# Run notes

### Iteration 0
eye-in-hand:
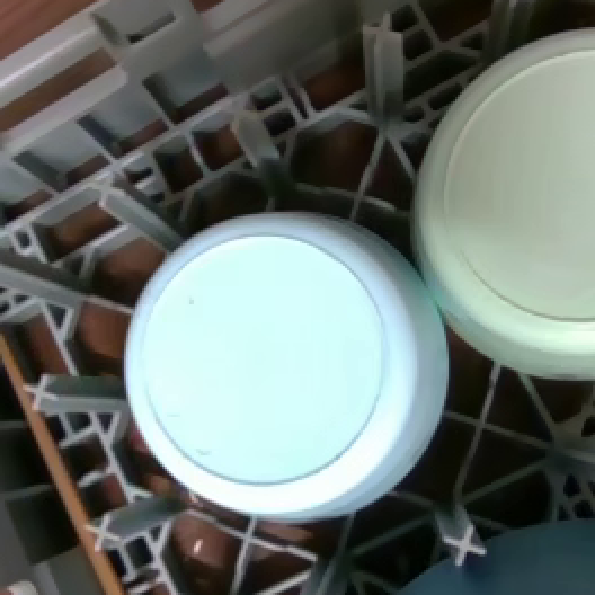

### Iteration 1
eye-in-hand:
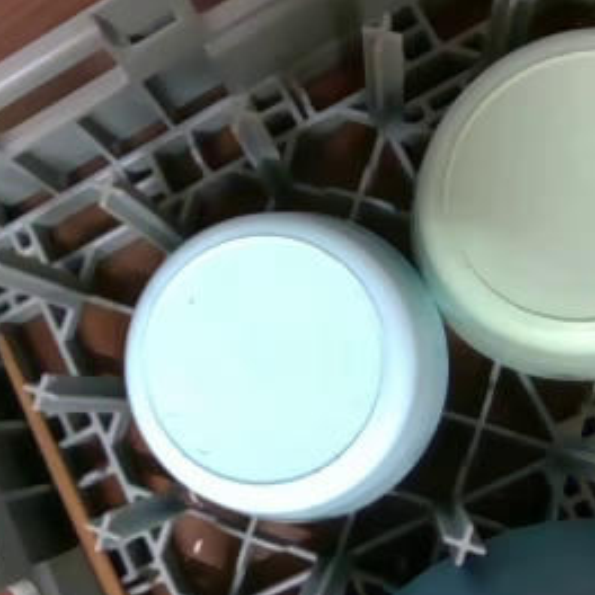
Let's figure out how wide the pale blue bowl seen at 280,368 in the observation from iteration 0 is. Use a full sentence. The real width of the pale blue bowl seen at 280,368 in the observation from iteration 0 is roughly 10.7 centimeters.
